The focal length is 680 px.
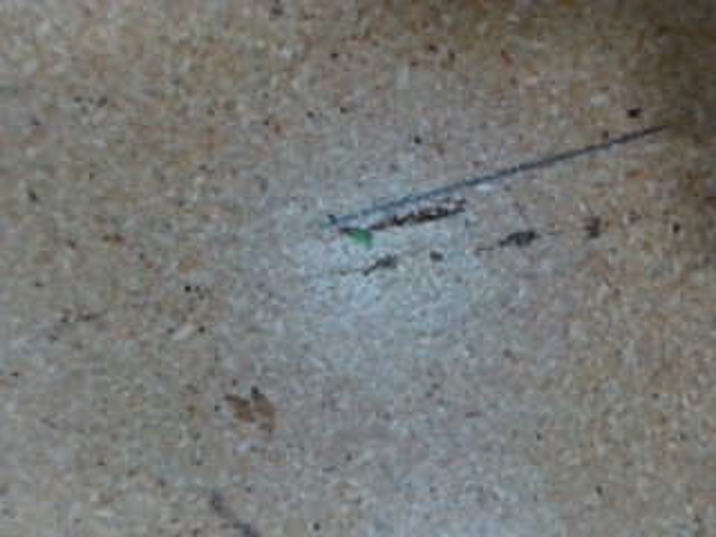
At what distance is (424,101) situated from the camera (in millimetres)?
117

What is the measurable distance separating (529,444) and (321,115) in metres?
0.070

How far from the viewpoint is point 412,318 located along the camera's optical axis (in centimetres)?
12.3

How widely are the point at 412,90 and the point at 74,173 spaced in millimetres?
60

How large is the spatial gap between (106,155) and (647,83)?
0.093 meters

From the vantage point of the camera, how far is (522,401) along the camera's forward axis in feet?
0.411

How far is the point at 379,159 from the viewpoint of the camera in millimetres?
119

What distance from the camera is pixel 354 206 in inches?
4.73

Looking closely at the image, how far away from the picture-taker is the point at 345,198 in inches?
4.72

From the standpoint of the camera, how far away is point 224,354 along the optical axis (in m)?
0.125

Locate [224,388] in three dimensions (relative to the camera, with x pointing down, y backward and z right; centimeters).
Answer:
(2.3, -12.6, -2.6)

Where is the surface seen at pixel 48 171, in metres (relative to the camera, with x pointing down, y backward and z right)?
(-0.016, -0.120, -0.056)

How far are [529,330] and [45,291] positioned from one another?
0.087 meters

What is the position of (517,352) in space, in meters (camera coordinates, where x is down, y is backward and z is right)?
(0.016, -0.124, 0.027)

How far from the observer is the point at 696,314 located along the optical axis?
0.400ft

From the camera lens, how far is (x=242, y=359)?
0.125m

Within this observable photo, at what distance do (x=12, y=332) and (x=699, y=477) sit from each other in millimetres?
128

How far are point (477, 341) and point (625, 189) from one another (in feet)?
0.120
